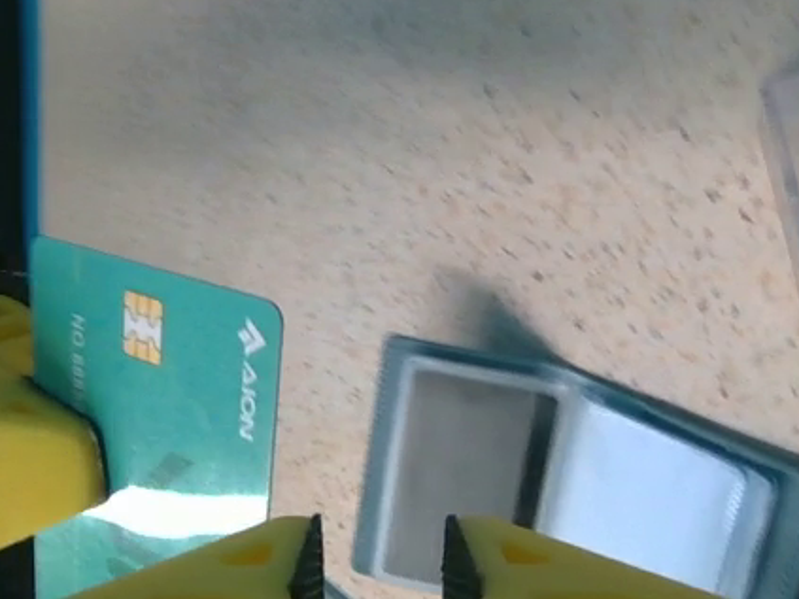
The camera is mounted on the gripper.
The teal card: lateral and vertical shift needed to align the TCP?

3.4 cm left; 1.0 cm up

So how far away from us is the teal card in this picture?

about 11.6 cm

